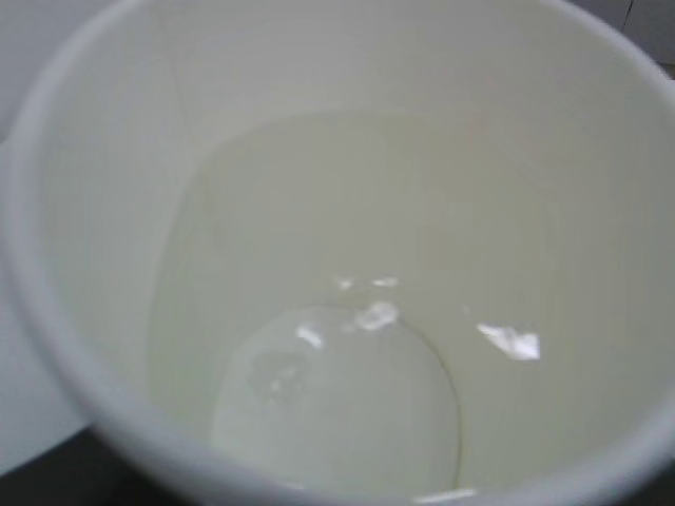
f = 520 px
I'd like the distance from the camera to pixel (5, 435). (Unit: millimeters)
Somewhere near 266 mm.
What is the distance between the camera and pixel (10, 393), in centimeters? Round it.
Roughly 28 cm from the viewpoint.
